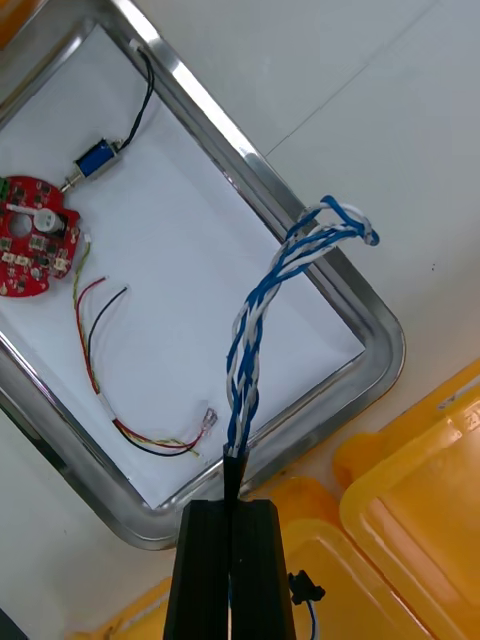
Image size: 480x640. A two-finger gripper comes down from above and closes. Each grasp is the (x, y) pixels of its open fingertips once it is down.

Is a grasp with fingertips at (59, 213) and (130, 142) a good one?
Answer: No

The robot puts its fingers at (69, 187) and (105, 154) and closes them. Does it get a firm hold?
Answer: No

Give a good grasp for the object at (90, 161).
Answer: [[73, 150], [101, 192]]

